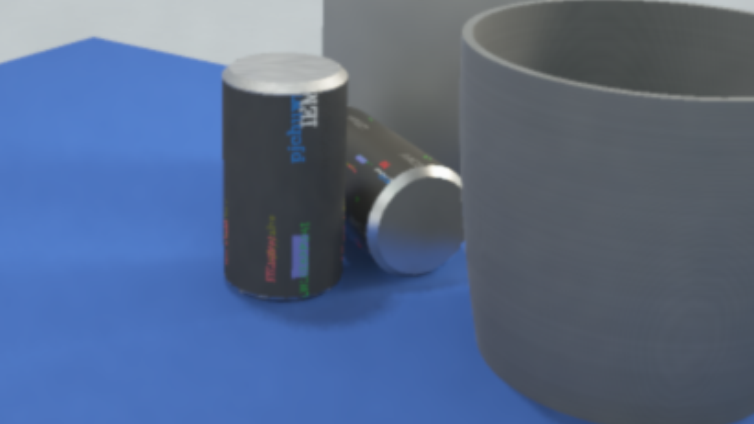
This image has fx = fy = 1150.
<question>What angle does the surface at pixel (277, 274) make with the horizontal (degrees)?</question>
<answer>90</answer>
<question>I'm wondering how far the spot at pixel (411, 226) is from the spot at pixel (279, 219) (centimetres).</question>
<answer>8</answer>
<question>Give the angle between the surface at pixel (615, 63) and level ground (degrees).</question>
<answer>88</answer>
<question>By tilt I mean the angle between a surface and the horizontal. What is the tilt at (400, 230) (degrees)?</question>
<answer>90</answer>
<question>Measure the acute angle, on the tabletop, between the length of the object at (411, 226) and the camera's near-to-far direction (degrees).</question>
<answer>28</answer>
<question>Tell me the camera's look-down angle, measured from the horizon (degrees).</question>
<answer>23</answer>
